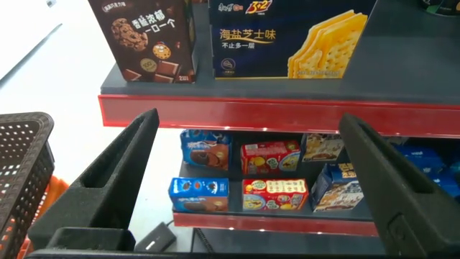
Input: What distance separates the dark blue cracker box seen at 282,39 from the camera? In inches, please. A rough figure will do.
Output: 10 in
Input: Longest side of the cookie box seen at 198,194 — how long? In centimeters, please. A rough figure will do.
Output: 13 cm
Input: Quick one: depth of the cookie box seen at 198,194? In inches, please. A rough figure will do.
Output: 21 in
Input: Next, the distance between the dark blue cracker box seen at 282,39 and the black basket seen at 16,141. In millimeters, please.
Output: 417 mm
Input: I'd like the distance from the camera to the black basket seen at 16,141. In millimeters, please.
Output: 361 mm
